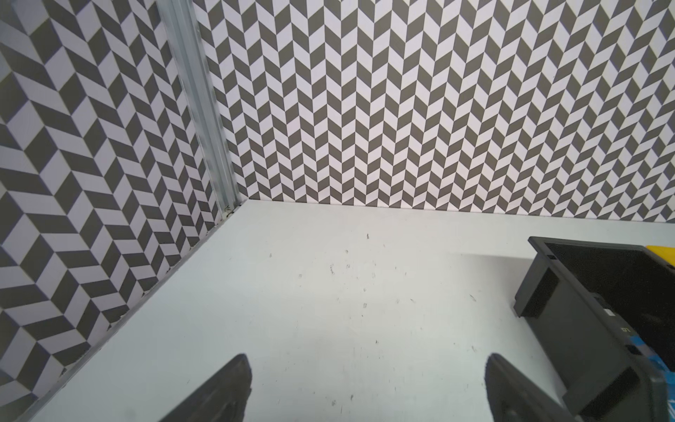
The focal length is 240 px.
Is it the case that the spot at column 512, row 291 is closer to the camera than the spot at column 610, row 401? No
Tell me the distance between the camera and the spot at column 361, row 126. It's roughly 44.2 cm from the lens.
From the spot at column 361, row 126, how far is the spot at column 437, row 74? 15.0 cm
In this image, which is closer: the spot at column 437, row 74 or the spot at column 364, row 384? Pretty sure it's the spot at column 364, row 384.
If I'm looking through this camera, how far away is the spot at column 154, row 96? It's roughly 34.1 cm from the lens.
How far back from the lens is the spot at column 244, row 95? Estimated at 42.4 cm.
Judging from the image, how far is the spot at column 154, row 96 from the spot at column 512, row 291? Around 55.1 cm.
